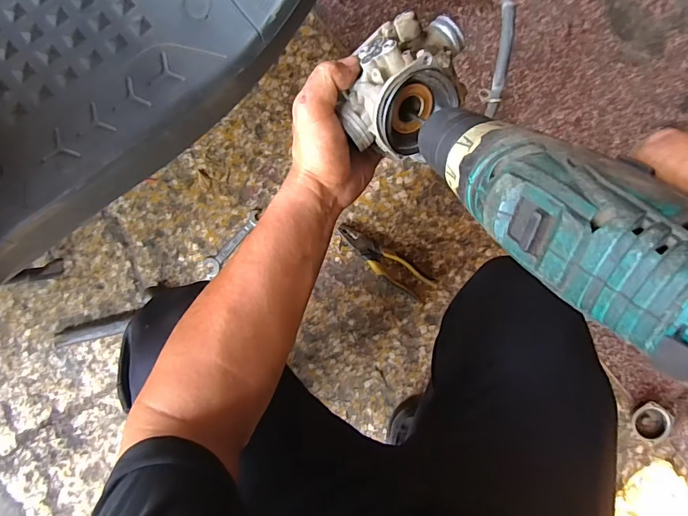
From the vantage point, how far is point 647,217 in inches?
5.81

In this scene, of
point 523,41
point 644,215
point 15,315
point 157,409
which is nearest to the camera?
point 644,215

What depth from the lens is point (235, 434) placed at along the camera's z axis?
29.2 cm

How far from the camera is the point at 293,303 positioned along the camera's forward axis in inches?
12.62

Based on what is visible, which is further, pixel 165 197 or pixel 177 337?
pixel 165 197

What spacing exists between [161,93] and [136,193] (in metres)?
0.365

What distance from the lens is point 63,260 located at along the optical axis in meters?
0.680

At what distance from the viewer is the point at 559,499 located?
1.316 ft

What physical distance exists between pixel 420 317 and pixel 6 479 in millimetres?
774

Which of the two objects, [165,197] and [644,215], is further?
[165,197]

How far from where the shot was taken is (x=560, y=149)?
185 mm

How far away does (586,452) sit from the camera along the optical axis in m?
0.435

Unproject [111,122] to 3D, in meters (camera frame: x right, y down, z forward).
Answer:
(-0.230, -0.134, 0.387)

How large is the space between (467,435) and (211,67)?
1.452ft

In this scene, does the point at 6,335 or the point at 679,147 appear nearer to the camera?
the point at 679,147

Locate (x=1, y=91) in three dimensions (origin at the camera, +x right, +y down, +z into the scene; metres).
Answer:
(-0.329, -0.160, 0.366)

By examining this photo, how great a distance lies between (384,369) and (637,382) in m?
0.422

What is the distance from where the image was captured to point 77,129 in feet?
1.245

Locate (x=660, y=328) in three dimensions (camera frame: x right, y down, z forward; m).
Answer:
(0.095, 0.021, 0.138)

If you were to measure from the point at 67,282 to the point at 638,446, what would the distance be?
101.9 cm

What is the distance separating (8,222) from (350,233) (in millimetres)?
485

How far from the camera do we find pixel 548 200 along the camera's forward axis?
0.556ft

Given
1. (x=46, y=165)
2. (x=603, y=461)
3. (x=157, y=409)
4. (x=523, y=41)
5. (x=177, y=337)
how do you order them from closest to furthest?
(x=157, y=409)
(x=177, y=337)
(x=46, y=165)
(x=603, y=461)
(x=523, y=41)
